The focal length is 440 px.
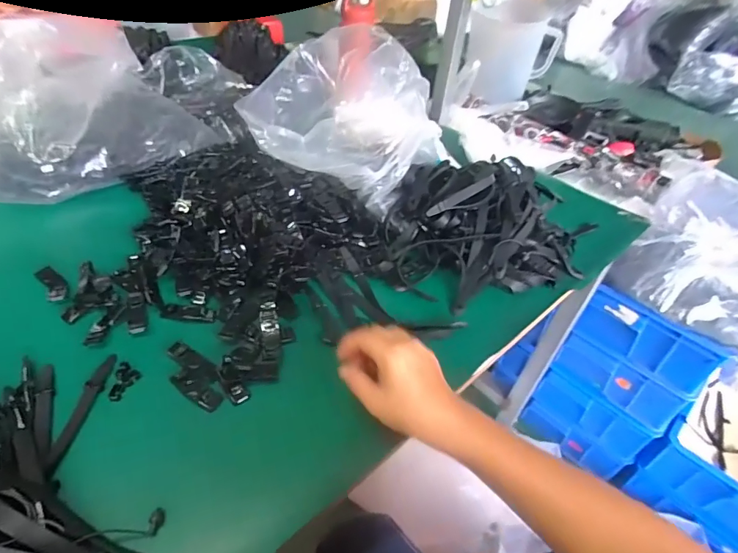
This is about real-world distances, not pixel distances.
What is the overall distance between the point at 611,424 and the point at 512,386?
25.6cm

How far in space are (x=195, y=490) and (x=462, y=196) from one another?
18.60 inches

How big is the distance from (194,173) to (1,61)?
10.78 inches

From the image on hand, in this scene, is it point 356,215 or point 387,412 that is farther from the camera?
point 356,215

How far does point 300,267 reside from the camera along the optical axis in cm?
57.5

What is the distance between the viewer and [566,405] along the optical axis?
3.747ft

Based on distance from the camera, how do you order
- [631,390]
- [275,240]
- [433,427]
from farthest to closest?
[631,390], [275,240], [433,427]

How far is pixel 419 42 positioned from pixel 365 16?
0.662m

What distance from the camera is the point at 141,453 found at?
0.403m

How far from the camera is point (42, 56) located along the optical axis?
0.694 meters

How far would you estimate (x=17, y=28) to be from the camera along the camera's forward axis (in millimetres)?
659

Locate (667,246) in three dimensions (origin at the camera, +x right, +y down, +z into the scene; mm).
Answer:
(573, -58, 842)

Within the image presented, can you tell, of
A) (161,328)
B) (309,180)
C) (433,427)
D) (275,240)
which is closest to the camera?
(433,427)

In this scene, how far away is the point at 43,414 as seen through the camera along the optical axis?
0.410 metres

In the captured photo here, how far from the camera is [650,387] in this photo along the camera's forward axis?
3.144 feet

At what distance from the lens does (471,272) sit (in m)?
0.594

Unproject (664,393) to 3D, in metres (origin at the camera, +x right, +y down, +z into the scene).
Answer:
(0.633, 0.251, 0.941)

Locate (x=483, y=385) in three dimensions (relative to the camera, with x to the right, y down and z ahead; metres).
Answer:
(0.321, 0.305, 1.228)

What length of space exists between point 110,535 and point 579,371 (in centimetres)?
102.7

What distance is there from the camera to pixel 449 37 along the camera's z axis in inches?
34.56

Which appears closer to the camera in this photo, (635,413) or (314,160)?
(314,160)

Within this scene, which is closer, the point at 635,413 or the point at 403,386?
the point at 403,386

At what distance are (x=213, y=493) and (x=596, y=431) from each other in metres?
1.038
